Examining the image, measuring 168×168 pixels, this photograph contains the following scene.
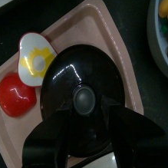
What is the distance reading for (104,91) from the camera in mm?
148

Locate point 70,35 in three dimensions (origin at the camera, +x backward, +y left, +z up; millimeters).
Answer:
(-187, 21, 56)

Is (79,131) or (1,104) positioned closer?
(79,131)

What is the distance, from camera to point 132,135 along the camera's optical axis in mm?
78

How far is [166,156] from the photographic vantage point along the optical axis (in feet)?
0.236

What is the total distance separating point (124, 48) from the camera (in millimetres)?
170

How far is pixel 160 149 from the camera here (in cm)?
7.2

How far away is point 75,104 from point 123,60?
84mm

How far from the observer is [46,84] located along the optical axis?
0.499 ft

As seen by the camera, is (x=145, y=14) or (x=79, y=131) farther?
(x=145, y=14)

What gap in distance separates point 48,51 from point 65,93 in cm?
5.3

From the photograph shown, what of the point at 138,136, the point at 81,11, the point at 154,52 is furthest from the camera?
the point at 81,11

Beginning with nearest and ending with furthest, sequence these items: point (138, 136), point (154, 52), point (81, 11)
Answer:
point (138, 136) → point (154, 52) → point (81, 11)

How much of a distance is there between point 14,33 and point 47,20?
58 millimetres

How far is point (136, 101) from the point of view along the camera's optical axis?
0.170m

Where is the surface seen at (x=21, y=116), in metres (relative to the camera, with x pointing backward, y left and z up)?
(-0.199, 0.104, -0.041)

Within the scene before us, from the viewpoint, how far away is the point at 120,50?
17.0 cm

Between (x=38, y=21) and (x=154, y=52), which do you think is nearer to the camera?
(x=154, y=52)

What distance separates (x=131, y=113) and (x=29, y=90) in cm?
14.4

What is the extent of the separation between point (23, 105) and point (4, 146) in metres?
0.065

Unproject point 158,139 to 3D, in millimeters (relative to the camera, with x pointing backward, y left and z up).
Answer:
(-72, -45, -25)

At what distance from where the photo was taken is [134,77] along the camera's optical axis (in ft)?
0.556
